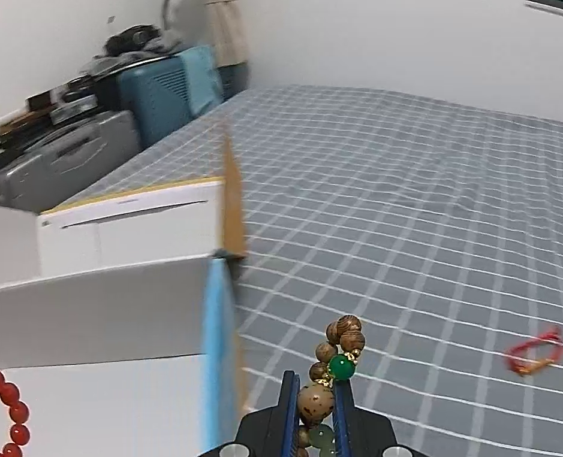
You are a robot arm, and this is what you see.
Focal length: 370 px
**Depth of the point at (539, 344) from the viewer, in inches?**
12.5 in.

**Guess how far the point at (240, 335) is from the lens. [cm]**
37.5 cm.

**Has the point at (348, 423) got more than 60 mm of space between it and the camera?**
Yes.

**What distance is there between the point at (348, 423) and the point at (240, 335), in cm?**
30.8 cm.

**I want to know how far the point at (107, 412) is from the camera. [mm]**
297 mm.

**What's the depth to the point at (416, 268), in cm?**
46.2 cm.

